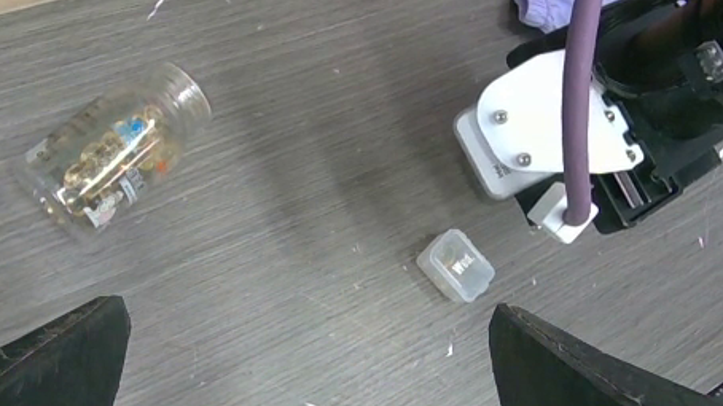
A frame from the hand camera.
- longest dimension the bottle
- 9.6 centimeters.
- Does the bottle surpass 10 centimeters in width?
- Nope.
